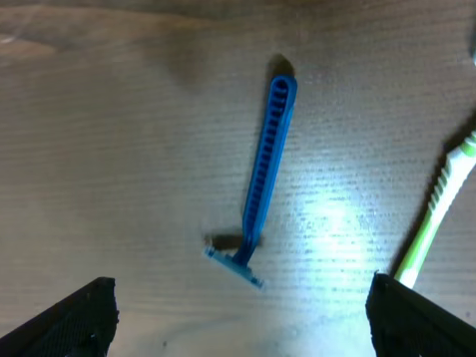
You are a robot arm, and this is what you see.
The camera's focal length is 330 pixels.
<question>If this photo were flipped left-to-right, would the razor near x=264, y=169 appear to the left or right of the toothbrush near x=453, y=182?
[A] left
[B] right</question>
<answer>B</answer>
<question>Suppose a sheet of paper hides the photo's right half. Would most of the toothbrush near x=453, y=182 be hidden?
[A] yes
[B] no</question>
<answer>A</answer>
